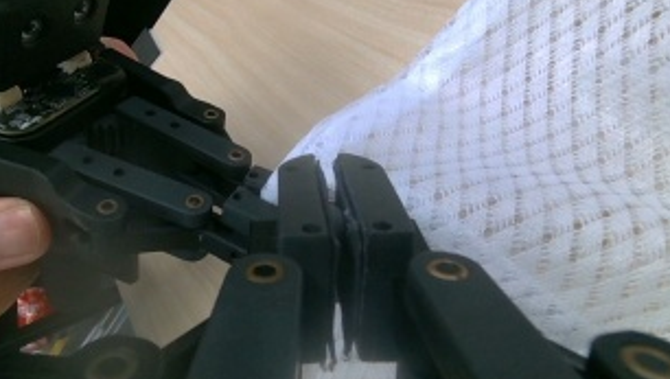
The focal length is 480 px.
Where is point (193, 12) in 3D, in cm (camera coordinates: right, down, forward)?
(-10.2, -12.8, 32.7)

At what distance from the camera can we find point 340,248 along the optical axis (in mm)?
84

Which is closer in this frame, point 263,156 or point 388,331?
point 388,331

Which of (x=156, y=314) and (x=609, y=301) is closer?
(x=609, y=301)

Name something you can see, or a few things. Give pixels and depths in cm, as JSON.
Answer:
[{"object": "bag", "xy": [587, 123], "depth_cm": 15.1}]

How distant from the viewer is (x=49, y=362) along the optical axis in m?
1.274

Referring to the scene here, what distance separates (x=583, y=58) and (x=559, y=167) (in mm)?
36

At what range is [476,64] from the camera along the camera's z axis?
0.567ft

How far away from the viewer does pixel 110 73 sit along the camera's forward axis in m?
0.144

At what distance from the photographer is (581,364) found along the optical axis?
0.210 feet

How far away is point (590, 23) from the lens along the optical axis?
0.152m

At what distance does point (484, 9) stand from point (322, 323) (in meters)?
0.137

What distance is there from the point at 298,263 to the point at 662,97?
12.1 cm

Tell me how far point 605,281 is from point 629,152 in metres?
0.039

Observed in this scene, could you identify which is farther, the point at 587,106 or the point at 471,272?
the point at 587,106

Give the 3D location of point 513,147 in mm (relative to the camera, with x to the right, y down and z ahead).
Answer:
(57, -14, 159)

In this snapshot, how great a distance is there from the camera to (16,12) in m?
0.105

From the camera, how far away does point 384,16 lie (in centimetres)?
21.6
